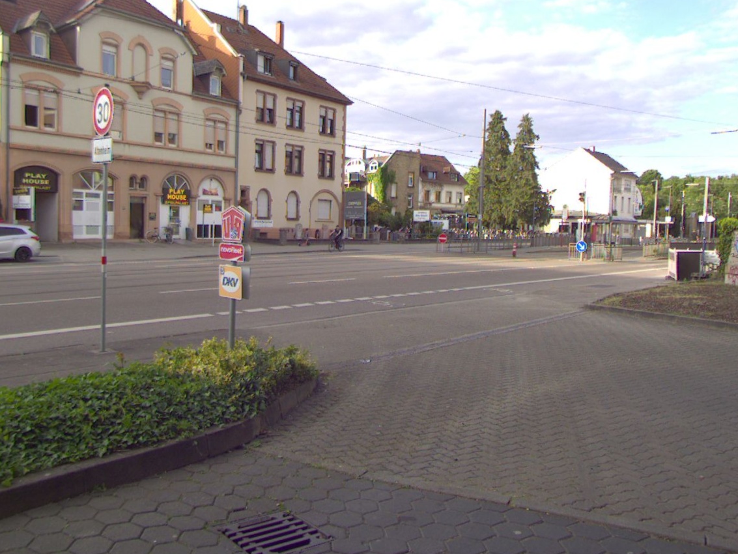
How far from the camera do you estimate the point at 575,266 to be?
28537 mm

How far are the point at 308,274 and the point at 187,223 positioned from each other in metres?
23.0

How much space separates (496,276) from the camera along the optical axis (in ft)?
72.5

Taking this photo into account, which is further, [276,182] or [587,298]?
[276,182]

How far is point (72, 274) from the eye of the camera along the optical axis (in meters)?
17.5

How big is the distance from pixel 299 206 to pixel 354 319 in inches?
1513

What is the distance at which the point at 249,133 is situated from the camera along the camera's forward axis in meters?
44.8

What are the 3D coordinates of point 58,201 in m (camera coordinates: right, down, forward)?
(-16.96, -3.95, 33.70)

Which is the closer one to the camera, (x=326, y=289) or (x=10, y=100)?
(x=326, y=289)

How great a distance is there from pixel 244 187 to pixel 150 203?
8092mm

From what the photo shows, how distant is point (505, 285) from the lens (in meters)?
19.8

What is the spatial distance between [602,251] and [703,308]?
26.9 m

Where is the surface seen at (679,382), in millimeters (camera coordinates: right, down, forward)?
(3263, 1062, 7119)

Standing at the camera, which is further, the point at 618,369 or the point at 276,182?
the point at 276,182

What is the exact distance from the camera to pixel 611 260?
33.8 metres

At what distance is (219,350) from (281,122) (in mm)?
43458

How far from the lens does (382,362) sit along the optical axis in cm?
819

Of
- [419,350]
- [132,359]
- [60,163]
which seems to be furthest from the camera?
[60,163]

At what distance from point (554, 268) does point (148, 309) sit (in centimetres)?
1919

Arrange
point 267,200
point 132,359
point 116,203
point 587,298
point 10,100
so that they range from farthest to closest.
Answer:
point 267,200 → point 116,203 → point 10,100 → point 587,298 → point 132,359

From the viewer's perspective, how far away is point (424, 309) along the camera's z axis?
13479 mm

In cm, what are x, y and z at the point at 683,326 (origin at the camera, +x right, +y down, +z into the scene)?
(515, 77, 1108)

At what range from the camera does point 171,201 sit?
1578 inches
